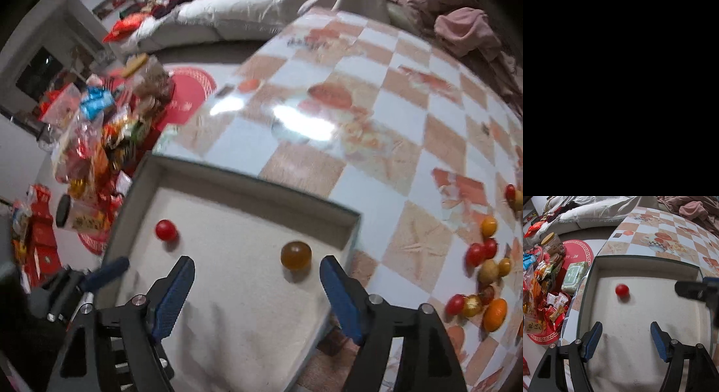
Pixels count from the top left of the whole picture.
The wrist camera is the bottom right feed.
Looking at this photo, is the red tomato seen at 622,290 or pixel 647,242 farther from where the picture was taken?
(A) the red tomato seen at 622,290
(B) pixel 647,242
B
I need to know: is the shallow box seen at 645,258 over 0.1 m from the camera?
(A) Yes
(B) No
A
